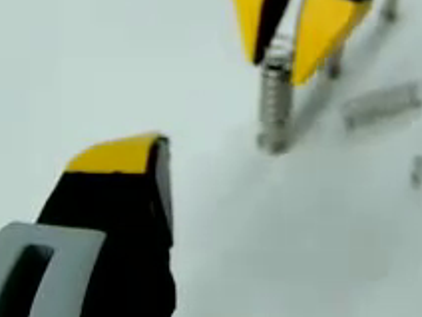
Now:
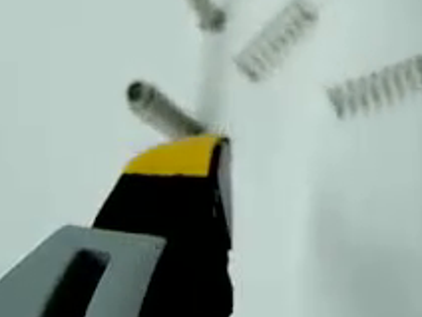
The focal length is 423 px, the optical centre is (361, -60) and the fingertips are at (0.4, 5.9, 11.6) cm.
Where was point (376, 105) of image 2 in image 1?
out of view
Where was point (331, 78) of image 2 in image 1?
[420, 154]
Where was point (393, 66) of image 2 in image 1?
out of view
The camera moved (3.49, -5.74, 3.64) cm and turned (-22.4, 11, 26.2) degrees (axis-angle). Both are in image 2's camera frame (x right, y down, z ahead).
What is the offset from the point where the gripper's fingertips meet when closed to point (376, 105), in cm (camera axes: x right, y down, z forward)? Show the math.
Same point in image 1: out of view, so can't triangulate
Depth ≈ 19.8 cm
Right of the camera ≈ 0.7 cm
Down from the camera ≈ 8.1 cm
Offset = (right, down, depth) - fingertips = (0.7, 8.1, 19.8) - (0.4, 5.9, 11.6) = (0.3, 2.2, 8.2) cm
Between the fingers? no
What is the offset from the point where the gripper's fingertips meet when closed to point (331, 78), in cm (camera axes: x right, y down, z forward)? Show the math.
Same point in image 1: (420, 154)
Lens distortion: too large to triangulate
Depth ≈ 21.1 cm
Right of the camera ≈ -1.6 cm
Down from the camera ≈ 7.2 cm
Offset = (right, down, depth) - fingertips = (-1.6, 7.2, 21.1) - (0.4, 5.9, 11.6) = (-2.0, 1.3, 9.5) cm
Between the fingers? no
